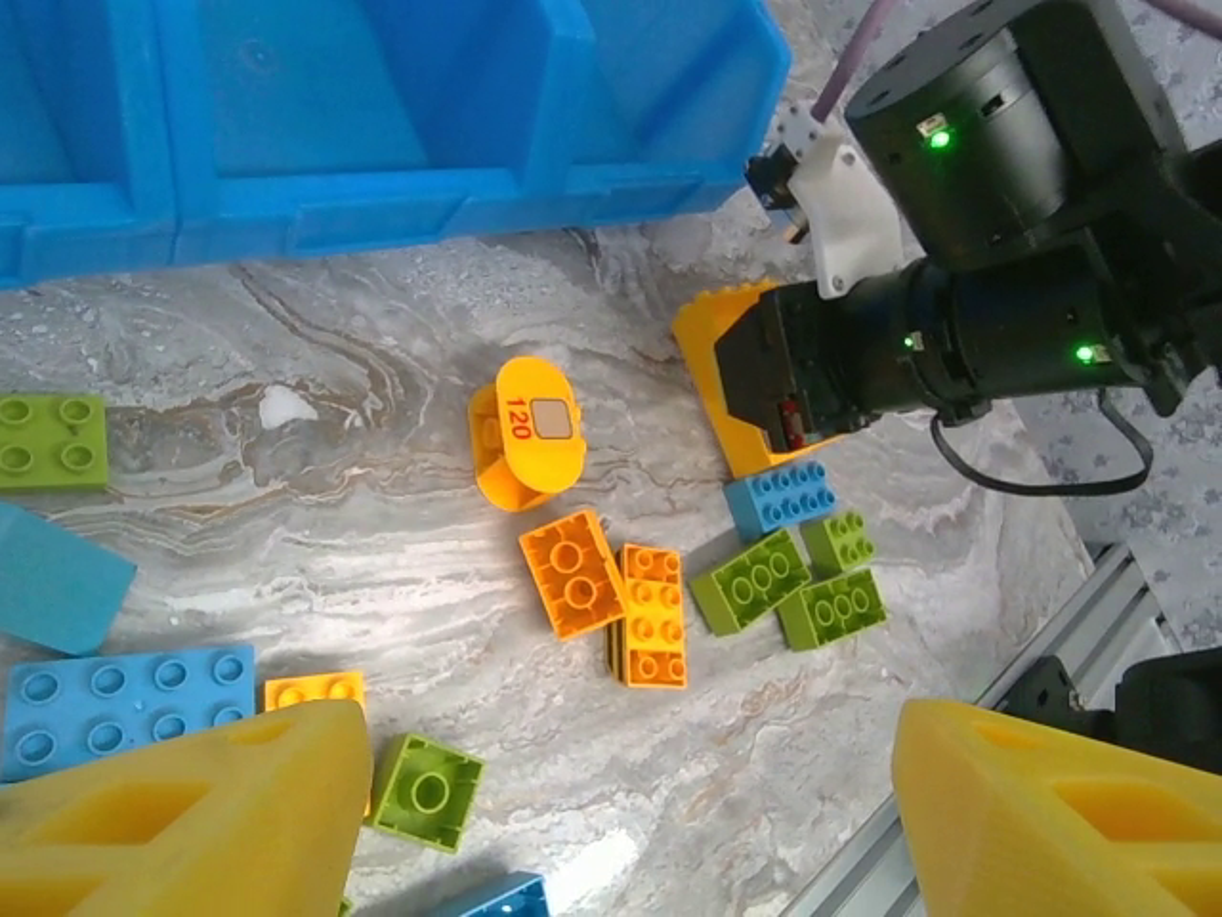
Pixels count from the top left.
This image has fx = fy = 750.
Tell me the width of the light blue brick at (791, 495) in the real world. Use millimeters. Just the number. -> 31
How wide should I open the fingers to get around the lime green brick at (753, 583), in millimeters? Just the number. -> 30
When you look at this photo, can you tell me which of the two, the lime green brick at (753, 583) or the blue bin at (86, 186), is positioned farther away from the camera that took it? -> lime green brick
